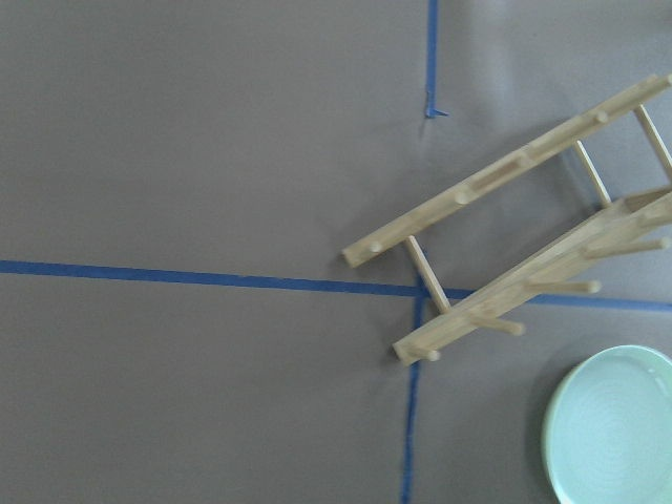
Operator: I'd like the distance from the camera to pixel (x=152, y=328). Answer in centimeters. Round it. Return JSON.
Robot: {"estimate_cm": 40}
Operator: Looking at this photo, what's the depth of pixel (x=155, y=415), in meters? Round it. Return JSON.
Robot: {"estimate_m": 0.40}
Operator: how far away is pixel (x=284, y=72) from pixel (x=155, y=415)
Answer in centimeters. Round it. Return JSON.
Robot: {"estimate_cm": 32}
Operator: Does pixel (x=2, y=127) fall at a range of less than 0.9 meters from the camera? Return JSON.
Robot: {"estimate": true}
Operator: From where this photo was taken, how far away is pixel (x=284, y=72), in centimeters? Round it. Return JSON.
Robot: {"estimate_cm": 45}
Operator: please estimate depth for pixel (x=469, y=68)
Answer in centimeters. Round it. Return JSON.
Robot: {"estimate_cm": 49}
